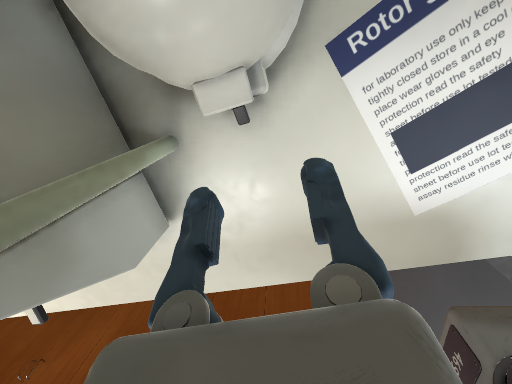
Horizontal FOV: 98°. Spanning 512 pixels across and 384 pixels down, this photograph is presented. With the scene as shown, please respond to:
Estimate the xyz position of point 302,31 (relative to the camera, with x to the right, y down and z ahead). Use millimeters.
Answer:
(41, -142, 196)

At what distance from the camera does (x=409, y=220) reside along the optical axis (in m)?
0.261

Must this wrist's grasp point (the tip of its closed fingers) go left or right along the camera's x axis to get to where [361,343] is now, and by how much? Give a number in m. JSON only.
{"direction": "right", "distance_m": 0.016}

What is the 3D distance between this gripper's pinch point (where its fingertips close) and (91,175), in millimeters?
108

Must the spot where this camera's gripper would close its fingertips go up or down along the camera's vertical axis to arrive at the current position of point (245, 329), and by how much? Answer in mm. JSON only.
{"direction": "down", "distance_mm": 29}

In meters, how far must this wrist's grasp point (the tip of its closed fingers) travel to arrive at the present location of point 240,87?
0.080

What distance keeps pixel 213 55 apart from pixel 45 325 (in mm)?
2825

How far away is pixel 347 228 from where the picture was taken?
7.8 cm

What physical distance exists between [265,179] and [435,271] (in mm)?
1633

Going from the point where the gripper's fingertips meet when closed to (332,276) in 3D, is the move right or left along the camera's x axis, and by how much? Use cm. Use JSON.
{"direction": "right", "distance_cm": 2.0}

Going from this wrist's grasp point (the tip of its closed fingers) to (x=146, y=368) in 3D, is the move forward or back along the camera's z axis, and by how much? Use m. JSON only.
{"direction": "back", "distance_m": 0.078}

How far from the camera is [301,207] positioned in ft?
0.885

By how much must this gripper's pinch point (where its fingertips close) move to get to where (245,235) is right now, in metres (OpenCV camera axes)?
(-0.016, 0.059, 0.173)

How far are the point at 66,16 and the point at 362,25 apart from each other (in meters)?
0.274

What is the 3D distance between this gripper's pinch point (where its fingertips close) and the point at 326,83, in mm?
150

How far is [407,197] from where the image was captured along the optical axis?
25.0cm

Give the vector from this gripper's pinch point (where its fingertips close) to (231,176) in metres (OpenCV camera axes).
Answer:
(-0.031, -0.018, 0.140)

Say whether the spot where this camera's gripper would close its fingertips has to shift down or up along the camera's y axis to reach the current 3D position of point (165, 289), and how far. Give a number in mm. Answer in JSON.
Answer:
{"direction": "down", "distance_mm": 36}

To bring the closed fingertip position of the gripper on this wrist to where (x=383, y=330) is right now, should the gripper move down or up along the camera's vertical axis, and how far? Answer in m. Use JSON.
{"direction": "down", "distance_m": 0.025}

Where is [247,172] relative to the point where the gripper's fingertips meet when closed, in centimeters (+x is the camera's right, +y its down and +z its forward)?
(-1.2, -2.2, 13.5)
